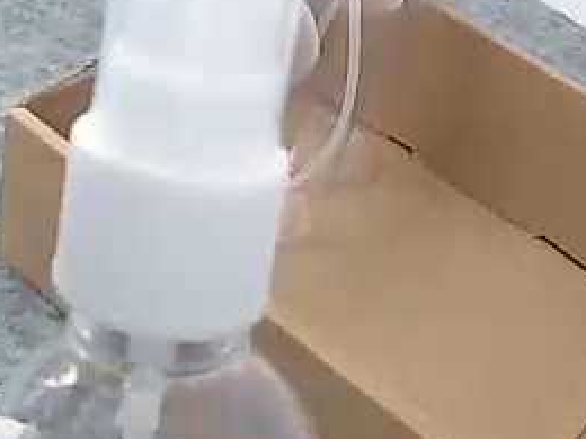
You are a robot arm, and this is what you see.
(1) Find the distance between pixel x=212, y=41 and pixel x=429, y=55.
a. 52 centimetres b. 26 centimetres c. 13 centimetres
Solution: b.
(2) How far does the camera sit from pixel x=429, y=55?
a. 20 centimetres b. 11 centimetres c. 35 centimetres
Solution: c.
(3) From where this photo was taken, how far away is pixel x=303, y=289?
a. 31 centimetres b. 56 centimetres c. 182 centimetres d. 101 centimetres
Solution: a.
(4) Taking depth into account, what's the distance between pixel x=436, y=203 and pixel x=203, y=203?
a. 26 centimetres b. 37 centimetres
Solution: a.
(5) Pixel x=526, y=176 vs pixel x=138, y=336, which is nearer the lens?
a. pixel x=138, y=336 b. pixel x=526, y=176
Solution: a.
